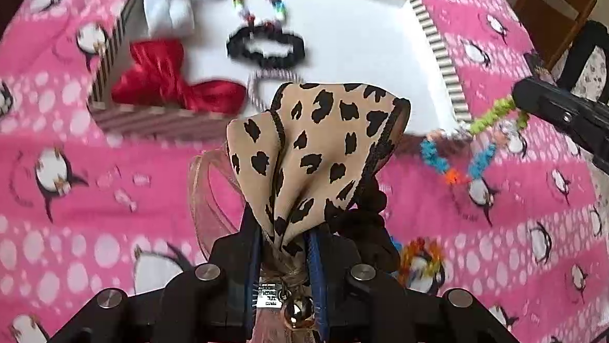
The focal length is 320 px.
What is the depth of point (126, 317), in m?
0.063
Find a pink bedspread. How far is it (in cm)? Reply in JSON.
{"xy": [53, 213], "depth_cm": 18.8}
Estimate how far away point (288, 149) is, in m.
0.103
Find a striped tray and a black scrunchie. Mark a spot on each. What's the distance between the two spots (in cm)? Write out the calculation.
Striped tray: at (122, 118), depth ≈ 21.4 cm
Black scrunchie: at (235, 46), depth ≈ 28.0 cm
Offset across the image ≈ 10.1 cm
Depth offset = 28.0 - 21.4 = 6.6 cm
Total distance = √(offset across the image² + depth offset²) = √(10.1² + 6.6²) = 12.1 cm
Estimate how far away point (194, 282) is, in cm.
7.2
